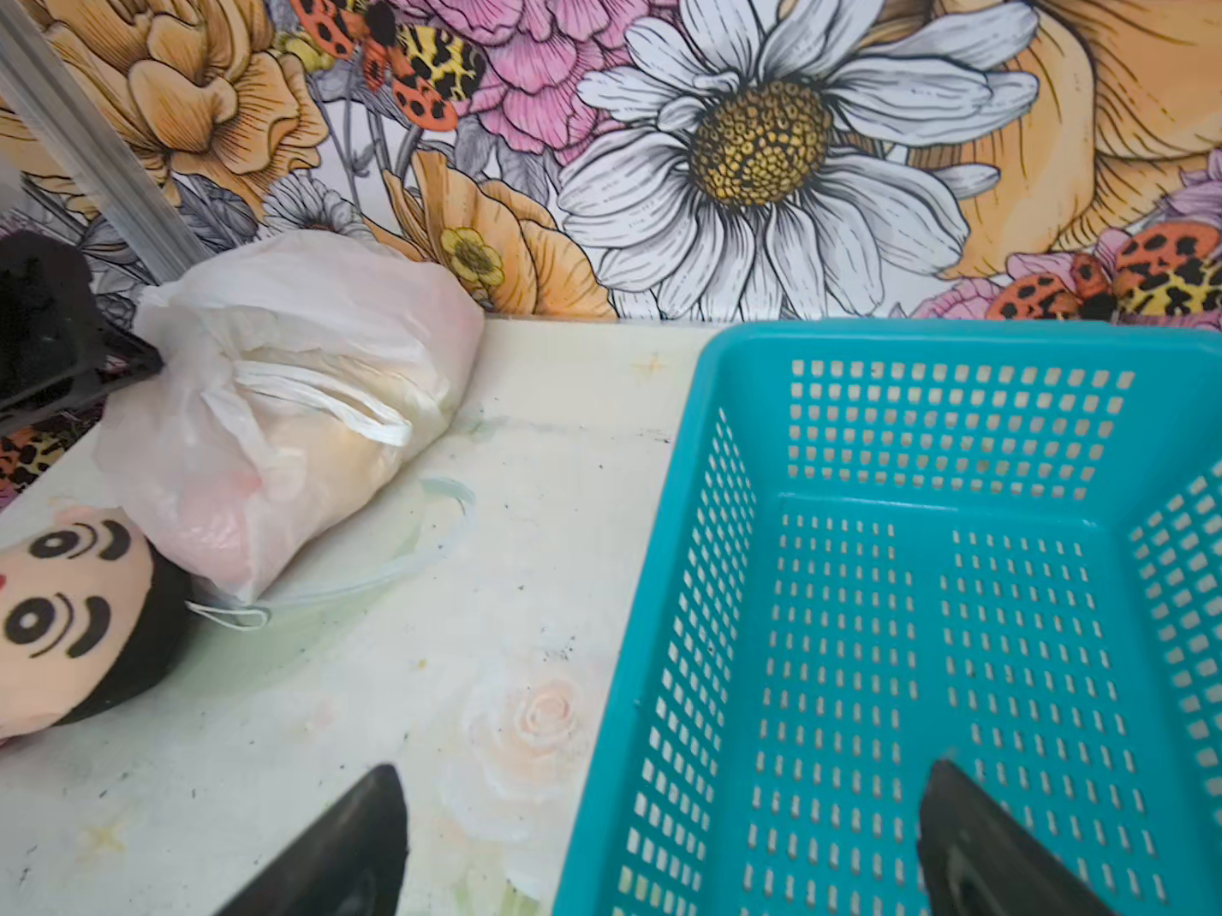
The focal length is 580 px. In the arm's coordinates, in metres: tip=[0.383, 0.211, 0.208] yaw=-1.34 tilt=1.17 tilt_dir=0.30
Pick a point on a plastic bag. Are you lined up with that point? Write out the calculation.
Plastic bag: pixel (284, 421)
Where the gripper would land, going straight down: (739, 910)
Error right in the picture ≈ -0.264 m
Error up in the picture ≈ 0.227 m
Picture right, in the arm's axes = (cos(yaw), sin(yaw)) = (cos(-1.34), sin(-1.34)) = (0.229, -0.973)
Picture up, in the arm's axes = (-sin(yaw), cos(yaw)) = (0.973, 0.229)
Move = error right × picture right + error up × picture up = -0.264 × (0.229, -0.973) + 0.227 × (0.973, 0.229) = (0.160, 0.309) m
Target = tip + move = (0.383, 0.211) + (0.160, 0.309) = (0.543, 0.520) m
Length of the move = √(0.160² + 0.309²) = 0.348 m
Lined up (within 0.02 m)? 0.348 ≥ 0.02, so no
